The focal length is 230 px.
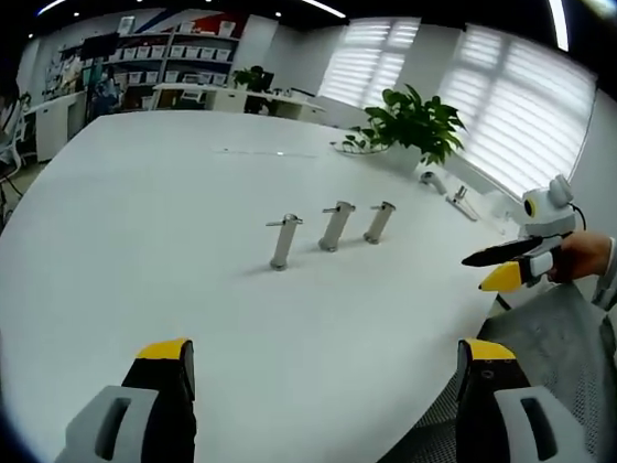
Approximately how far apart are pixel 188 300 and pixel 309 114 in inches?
132.18

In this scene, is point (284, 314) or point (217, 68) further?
point (217, 68)

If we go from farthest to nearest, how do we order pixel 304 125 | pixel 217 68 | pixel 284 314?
pixel 217 68
pixel 304 125
pixel 284 314

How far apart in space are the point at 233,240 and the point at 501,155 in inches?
99.27

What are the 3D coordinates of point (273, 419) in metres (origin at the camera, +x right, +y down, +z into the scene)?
(-0.026, 0.128, 0.121)

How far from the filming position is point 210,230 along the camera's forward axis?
265mm

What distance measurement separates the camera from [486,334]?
25.3 centimetres

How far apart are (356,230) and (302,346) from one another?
0.225m

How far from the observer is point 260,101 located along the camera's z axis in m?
3.411

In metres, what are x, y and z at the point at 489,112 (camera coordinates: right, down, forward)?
(1.829, -1.259, 1.626)

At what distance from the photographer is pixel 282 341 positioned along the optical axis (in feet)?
0.585

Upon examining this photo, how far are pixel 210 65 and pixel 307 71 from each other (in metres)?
2.022

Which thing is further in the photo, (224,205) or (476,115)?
(476,115)

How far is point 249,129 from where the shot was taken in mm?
727

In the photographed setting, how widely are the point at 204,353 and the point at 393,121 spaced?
0.886 m

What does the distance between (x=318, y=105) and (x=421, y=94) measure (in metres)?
2.029

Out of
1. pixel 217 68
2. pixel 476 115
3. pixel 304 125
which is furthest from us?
pixel 217 68

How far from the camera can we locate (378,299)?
0.252m

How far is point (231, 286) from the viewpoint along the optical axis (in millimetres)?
210

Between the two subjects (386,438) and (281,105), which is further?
(281,105)

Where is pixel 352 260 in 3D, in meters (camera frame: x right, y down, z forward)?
(0.056, 0.038, 0.298)

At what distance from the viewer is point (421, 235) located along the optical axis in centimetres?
43.4

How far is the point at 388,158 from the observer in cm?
85.1
